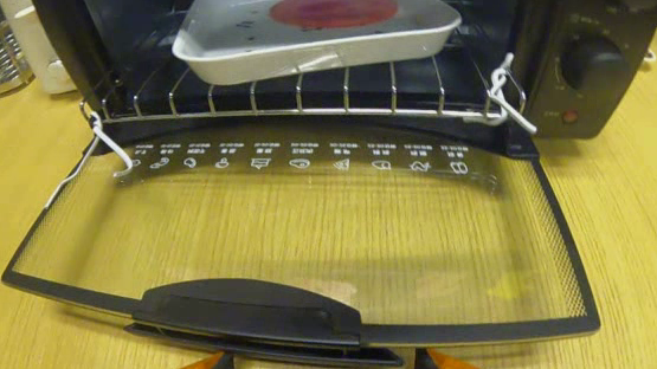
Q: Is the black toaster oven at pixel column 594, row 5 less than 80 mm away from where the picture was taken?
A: No.
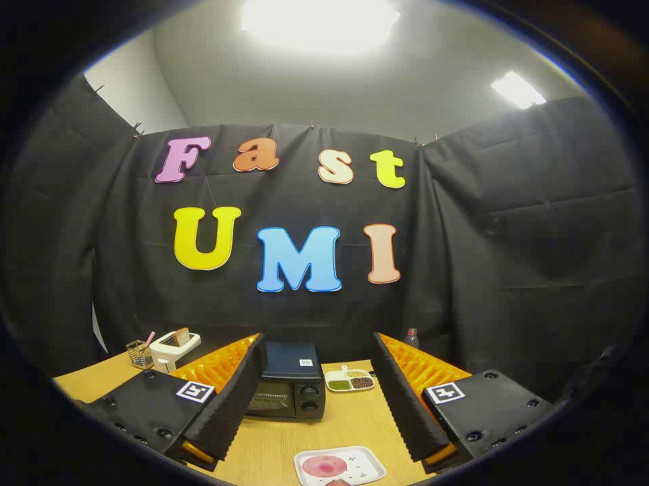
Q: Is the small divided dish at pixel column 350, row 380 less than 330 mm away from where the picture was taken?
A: No.
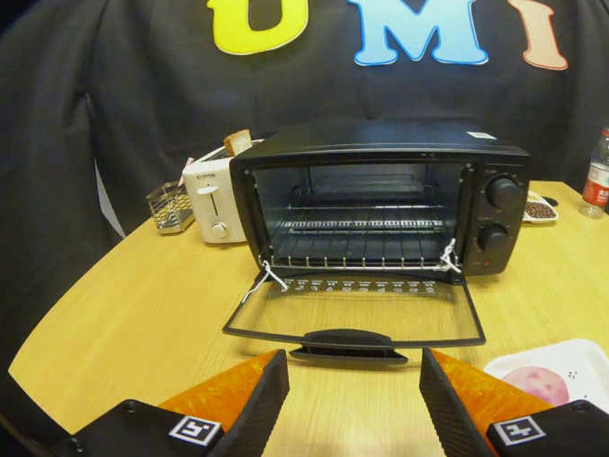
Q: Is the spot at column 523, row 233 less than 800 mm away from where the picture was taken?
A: Yes.
